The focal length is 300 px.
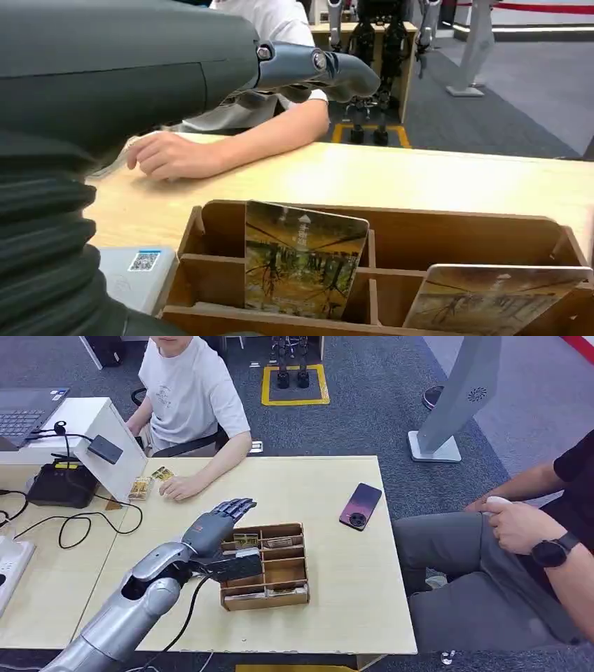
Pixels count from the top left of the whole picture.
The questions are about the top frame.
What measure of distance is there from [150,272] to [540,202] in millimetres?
442

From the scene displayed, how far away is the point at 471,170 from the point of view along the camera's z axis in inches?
17.41

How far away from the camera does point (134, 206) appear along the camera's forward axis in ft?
1.295

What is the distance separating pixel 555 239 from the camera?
0.154 meters

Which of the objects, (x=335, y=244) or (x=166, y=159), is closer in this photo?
(x=335, y=244)

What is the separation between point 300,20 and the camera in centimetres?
57.9

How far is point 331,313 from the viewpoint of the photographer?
6.32 inches

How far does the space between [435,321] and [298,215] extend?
84 mm

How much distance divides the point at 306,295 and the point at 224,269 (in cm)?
4.4

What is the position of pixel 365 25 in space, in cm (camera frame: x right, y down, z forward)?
(40.6, -91.8, 190.0)

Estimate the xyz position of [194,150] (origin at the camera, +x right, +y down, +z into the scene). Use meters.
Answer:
(-0.154, -0.028, 0.431)

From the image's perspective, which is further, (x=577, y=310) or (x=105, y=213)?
(x=105, y=213)

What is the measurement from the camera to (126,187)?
0.436m

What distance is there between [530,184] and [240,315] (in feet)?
1.423

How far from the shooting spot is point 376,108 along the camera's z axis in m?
2.399

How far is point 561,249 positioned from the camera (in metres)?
0.153

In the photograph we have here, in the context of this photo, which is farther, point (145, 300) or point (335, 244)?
point (145, 300)
